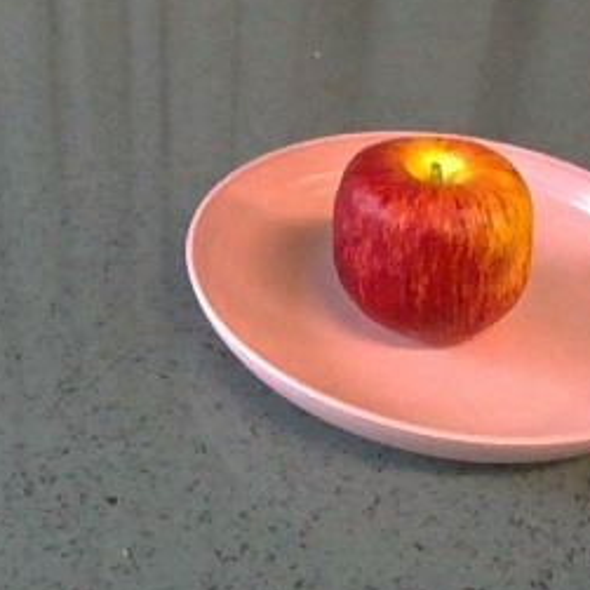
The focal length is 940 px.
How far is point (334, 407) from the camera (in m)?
0.277
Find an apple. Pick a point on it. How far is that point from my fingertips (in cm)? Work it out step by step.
Where the fingertips would meet: at (293, 383), depth ≈ 10.2 cm
Apple: at (433, 212), depth ≈ 30.2 cm
Ahead = object depth − fingertip depth = 30.2 − 10.2 = 20.0 cm
Right of the fingertips ≈ 6.3 cm
Down from the fingertips ≈ -1.3 cm
Total distance = √(ahead² + right² + down²) = √(20.0² + 6.3² + (-1.3)²) = 21.0 cm
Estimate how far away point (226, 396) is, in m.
0.318
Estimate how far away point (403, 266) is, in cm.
30.8
